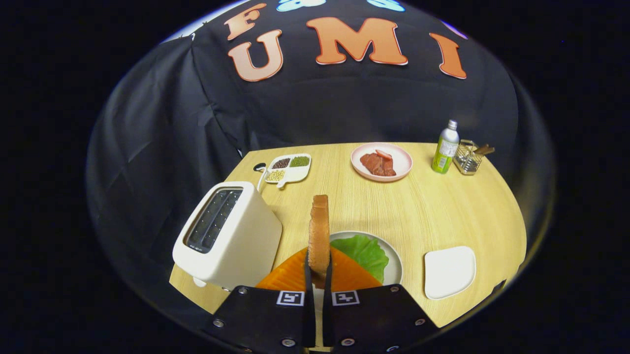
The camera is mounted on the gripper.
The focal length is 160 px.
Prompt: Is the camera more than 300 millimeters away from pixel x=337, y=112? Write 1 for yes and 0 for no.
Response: 1

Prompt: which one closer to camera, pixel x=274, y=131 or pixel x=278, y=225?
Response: pixel x=278, y=225

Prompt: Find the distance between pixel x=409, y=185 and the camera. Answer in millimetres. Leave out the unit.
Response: 426

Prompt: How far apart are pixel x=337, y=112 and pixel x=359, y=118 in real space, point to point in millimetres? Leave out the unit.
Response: 106

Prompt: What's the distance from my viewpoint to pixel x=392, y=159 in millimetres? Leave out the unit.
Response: 518

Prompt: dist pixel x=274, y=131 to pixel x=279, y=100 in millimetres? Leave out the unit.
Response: 225

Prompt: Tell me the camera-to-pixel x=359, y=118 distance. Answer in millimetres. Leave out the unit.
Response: 664

